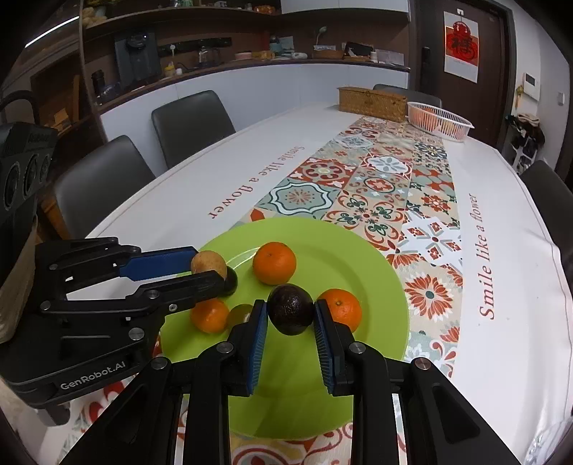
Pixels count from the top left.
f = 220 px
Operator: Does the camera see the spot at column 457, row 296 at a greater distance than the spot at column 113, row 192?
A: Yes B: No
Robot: B: No
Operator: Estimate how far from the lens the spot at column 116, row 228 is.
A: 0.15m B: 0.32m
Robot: B: 0.32m
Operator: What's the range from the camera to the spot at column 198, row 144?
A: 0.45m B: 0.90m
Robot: B: 0.90m
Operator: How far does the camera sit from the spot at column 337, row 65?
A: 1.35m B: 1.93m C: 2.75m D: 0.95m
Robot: A: 1.35m
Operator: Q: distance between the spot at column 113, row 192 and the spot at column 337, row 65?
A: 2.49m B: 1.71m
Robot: B: 1.71m
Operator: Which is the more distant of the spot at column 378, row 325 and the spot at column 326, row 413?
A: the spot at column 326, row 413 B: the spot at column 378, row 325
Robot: B: the spot at column 378, row 325
